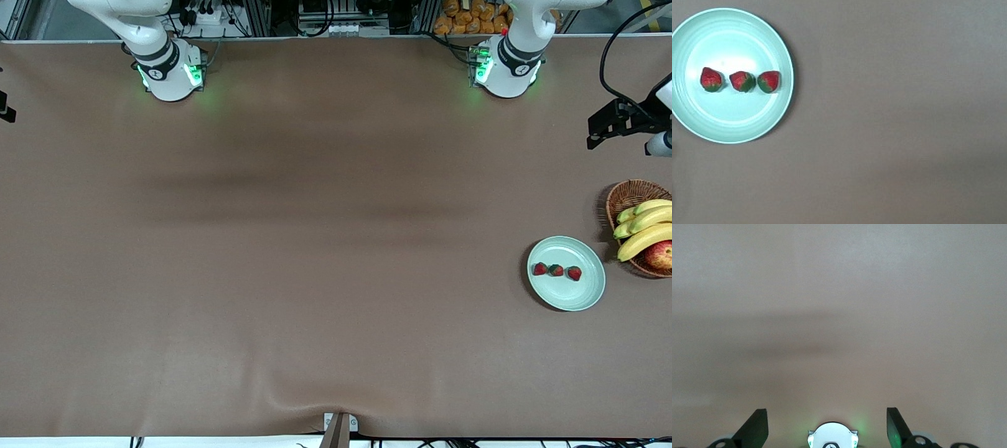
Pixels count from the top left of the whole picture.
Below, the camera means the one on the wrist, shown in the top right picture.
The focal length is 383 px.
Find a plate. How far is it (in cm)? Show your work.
Location: (726, 118)
Opposite edges: (727, 8), (727, 143)
Size in pixels = 143 - 8 = 135 px
Real size ≈ 19.9 cm
Distance from the camera = focal length * real size / size in pixels = 383 * 19.9 / 135 = 56.5 cm
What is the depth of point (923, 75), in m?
0.59
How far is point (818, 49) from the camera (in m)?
0.58
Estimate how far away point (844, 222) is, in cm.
64.0
